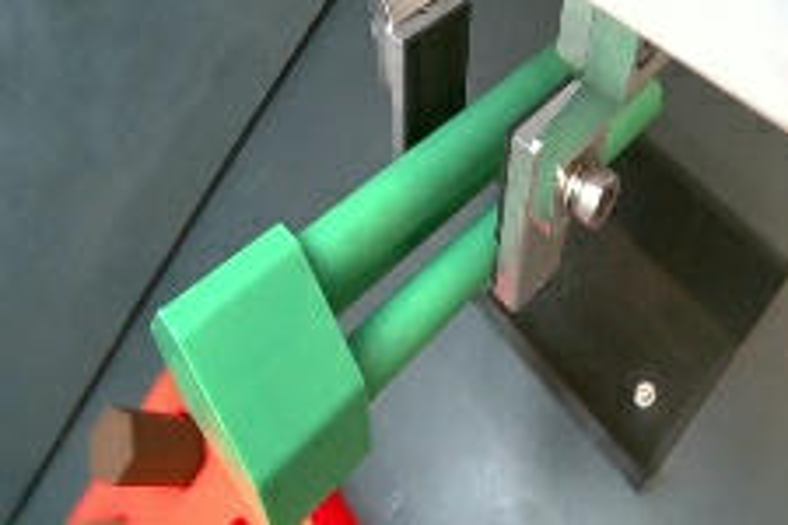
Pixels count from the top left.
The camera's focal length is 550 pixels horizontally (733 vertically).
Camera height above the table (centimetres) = 31.5
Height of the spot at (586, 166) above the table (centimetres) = 19.3
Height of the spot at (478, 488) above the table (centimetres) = 0.0
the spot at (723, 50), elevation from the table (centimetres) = 25.1
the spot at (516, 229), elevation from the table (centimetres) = 18.8
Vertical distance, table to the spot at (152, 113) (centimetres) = 4.7
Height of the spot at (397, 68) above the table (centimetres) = 19.4
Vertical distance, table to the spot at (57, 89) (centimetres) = 8.5
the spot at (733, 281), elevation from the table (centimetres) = 2.3
